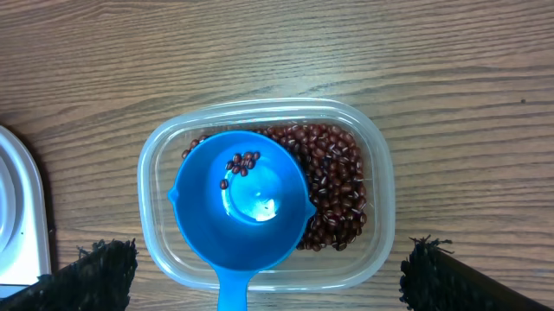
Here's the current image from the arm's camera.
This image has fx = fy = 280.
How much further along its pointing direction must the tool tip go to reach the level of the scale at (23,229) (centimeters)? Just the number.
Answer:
13.1
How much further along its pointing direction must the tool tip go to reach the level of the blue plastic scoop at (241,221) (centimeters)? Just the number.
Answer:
10.6
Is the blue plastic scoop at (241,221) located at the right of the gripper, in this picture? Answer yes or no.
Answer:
No
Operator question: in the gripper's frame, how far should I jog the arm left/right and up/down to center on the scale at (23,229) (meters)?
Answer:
left by 0.232, then down by 0.098
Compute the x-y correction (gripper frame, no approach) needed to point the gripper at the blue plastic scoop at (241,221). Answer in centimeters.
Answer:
left by 2.7, then down by 6.8
